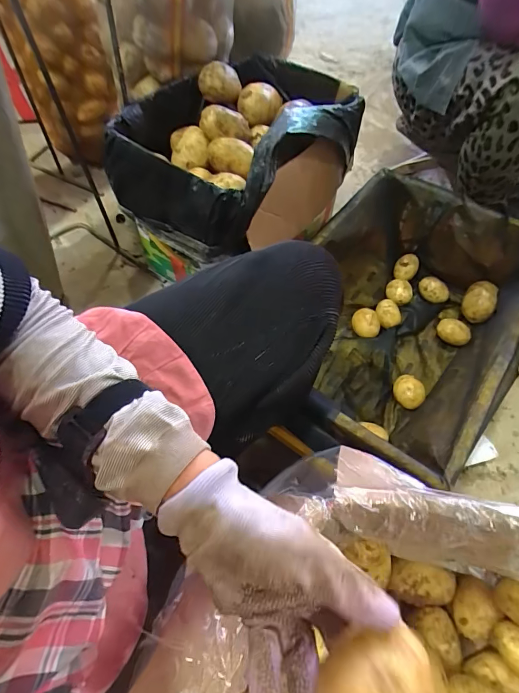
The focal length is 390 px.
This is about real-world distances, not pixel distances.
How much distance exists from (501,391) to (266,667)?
0.52m

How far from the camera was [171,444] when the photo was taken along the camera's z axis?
0.916 ft

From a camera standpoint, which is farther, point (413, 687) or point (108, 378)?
point (108, 378)

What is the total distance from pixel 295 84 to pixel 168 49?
0.865 ft

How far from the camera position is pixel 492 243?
80.8 cm

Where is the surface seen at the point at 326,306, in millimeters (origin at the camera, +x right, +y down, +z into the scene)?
(72, -43, 417)

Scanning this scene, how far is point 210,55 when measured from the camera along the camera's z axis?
780 millimetres

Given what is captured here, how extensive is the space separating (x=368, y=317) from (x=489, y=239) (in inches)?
11.58

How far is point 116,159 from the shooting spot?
2.277 ft

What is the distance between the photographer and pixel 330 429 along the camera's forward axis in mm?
554

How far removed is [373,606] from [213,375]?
0.817 feet

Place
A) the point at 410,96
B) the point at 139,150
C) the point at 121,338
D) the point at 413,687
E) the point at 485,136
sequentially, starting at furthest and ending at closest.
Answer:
the point at 410,96 → the point at 485,136 → the point at 139,150 → the point at 121,338 → the point at 413,687

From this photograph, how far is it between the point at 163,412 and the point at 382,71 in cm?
180.0

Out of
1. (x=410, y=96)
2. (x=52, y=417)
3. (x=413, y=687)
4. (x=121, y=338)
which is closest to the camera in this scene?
(x=413, y=687)

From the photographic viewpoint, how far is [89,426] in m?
0.28

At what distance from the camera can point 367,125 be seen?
4.481 feet

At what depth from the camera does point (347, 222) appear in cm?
78.4

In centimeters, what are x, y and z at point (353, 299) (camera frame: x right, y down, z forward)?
(22.1, -10.9, 91.3)

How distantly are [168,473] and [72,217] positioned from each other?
0.99 metres

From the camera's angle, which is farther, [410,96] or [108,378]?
[410,96]

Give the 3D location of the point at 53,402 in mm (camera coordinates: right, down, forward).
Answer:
(-152, 41, 288)

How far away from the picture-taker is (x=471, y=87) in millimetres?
767

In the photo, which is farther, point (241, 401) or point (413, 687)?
point (241, 401)
